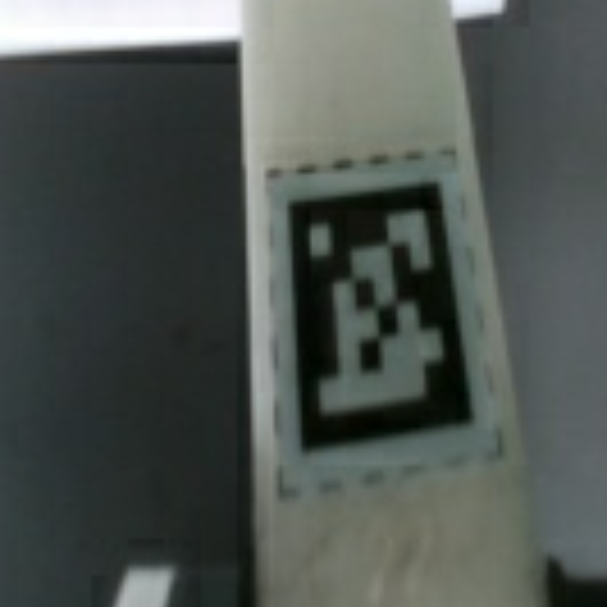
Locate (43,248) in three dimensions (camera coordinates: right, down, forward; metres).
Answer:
(-0.092, -0.011, 0.263)

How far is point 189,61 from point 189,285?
0.063m

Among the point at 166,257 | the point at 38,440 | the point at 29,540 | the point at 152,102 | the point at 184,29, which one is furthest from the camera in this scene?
the point at 29,540

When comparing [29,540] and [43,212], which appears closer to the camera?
[43,212]

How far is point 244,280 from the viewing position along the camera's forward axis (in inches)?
10.99

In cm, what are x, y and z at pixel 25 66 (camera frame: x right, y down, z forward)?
(-8.5, -4.1, 22.6)

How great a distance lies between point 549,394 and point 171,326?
0.174 meters

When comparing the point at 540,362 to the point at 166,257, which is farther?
the point at 540,362

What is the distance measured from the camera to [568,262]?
11.35 inches

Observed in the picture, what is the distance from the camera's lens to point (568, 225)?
0.912ft

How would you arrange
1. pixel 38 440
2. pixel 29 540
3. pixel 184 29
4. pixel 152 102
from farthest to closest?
pixel 29 540 → pixel 38 440 → pixel 152 102 → pixel 184 29

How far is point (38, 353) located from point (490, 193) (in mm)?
178

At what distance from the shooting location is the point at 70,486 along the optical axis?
1.104 ft

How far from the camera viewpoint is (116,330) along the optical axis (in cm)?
28.8

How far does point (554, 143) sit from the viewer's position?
0.256 metres

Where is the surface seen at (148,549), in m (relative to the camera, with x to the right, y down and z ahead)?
(-0.077, 0.069, 0.370)

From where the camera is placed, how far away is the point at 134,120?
0.239 meters

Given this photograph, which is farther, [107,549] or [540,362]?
[107,549]

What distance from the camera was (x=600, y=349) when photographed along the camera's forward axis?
31.8cm

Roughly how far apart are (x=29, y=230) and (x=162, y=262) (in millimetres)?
45

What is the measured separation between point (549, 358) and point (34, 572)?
0.255 metres

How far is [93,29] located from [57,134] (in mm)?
67

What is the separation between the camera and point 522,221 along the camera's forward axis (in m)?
0.274
